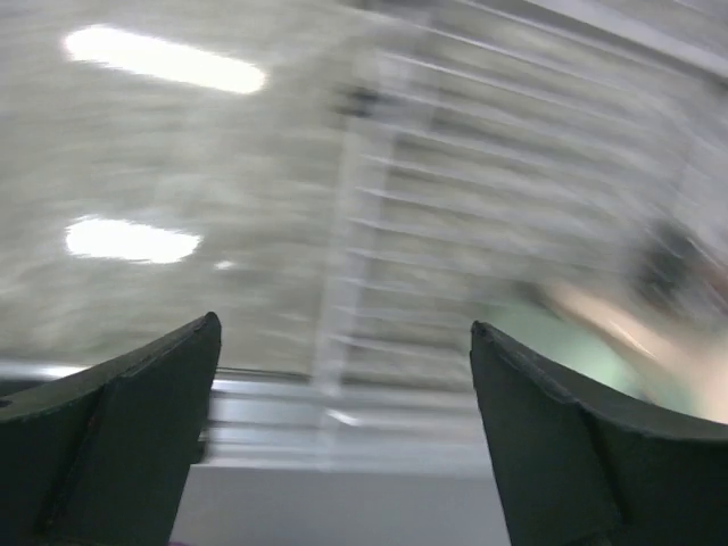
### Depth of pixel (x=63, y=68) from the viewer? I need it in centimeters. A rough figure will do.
Maybe 30 cm.

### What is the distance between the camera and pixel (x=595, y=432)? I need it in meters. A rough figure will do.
0.07 m or so.

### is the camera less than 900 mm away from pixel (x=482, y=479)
yes

